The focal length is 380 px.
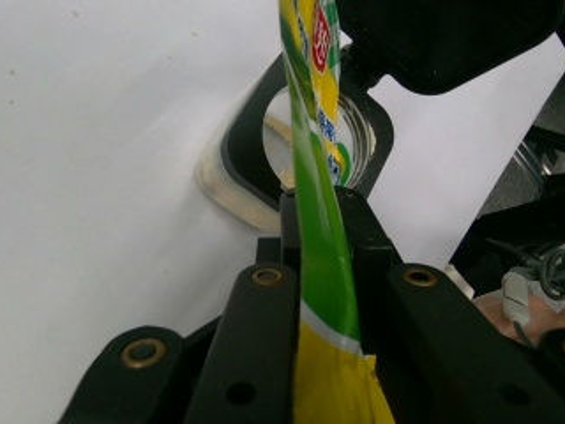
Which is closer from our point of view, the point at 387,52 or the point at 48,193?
the point at 387,52

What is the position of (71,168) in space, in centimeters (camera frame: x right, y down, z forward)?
(-11.7, -2.4, 21.1)

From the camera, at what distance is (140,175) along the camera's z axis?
225mm

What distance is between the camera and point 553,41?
383 mm

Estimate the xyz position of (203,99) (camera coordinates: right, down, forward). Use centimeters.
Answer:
(-5.0, -7.1, 24.2)

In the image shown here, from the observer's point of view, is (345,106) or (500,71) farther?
(500,71)

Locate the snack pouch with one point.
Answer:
[313,219]

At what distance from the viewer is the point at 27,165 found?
20.2 cm

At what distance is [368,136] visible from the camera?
0.630 ft

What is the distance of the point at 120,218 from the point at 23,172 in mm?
54

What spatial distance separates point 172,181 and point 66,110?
0.225 feet

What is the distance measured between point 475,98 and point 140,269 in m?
0.309

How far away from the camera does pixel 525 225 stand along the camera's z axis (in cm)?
49.4

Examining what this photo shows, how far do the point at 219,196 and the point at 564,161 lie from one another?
163.0 centimetres

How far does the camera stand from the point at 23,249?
20.0 centimetres

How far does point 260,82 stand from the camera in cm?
17.3

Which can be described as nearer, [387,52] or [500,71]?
[387,52]

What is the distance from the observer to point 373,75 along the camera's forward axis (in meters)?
0.191
